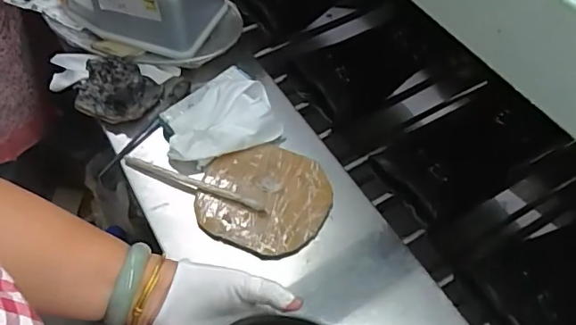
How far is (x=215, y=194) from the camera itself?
0.614m

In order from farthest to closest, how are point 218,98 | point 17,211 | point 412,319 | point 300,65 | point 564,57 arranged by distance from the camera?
point 300,65
point 218,98
point 412,319
point 17,211
point 564,57

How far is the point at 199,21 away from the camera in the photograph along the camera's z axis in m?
0.845

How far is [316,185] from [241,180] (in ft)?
0.306

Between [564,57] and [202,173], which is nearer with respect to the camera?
[564,57]

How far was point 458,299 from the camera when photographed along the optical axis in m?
0.591

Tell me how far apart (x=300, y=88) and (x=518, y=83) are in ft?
1.460

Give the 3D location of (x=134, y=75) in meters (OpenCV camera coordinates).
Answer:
(-0.201, -0.114, 0.672)

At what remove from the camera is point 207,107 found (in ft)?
2.219

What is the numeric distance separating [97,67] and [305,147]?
29.6 cm

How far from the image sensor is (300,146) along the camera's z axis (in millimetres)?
669

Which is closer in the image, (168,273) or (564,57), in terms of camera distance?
(564,57)

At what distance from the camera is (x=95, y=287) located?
0.403m

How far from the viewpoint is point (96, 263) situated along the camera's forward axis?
1.334 ft

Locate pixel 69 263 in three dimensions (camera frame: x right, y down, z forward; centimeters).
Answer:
(-17.0, 7.9, 40.0)

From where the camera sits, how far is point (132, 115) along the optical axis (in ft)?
2.273

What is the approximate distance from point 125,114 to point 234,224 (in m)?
0.232

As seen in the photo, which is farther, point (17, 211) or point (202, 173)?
point (202, 173)

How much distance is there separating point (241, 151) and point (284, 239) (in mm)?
135

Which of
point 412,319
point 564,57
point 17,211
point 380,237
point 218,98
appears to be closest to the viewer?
point 564,57

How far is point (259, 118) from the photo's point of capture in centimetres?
65.7

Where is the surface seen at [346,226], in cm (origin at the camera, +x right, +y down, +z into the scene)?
(7.0, 7.7, 61.7)

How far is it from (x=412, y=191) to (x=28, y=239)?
44.1cm
